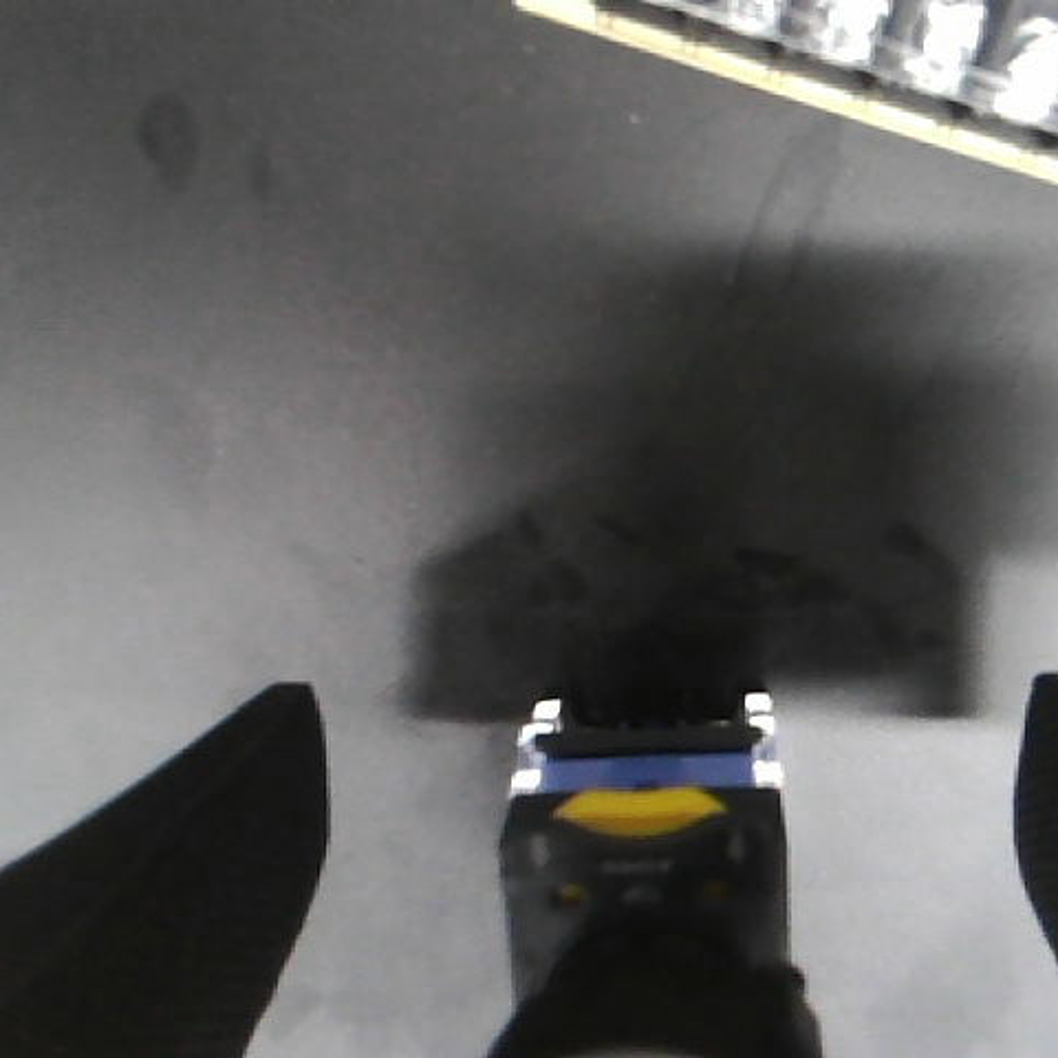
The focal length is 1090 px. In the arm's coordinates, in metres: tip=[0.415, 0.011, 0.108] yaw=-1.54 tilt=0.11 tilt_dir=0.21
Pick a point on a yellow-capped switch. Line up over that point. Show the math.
Yellow-capped switch: pixel (618, 814)
Spot straight below the gripper: (679, 751)
Error right in the picture ≈ -0.007 m
Error up in the picture ≈ -0.003 m
Picture right, in the arm's axes = (cos(yaw), sin(yaw)) = (cos(-1.54), sin(-1.54)) = (0.031, -1.000)
Picture up, in the arm's axes = (-sin(yaw), cos(yaw)) = (1.000, 0.031)
Move = error right × picture right + error up × picture up = -0.007 × (0.031, -1.000) + (-0.003) × (1.000, 0.031) = (-0.003, 0.007) m
New position = tip + move = (0.415, 0.011) + (-0.003, 0.007) = (0.412, 0.018) m
Distance to move = √((-0.003)² + 0.007²) = 0.008 m
Lined up to begin with (within 0.02 m)? 0.008 < 0.02, so yes
